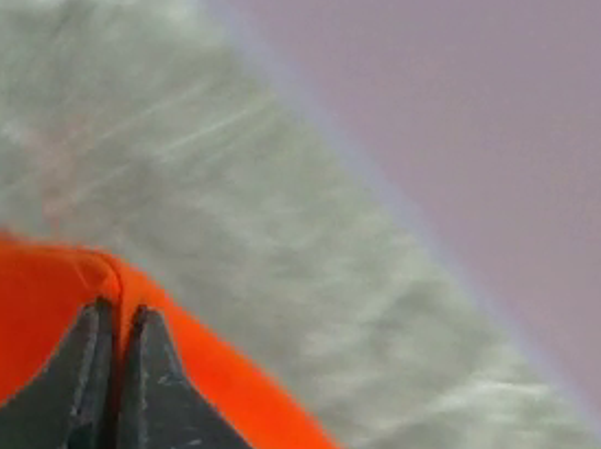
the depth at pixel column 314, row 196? 383 millimeters
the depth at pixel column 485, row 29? 311 millimeters
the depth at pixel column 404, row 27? 328 millimeters
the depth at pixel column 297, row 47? 366 millimeters
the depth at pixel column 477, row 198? 386 millimeters
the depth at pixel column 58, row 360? 112 millimeters
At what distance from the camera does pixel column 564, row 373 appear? 460 millimeters
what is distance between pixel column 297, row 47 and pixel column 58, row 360 272 millimeters
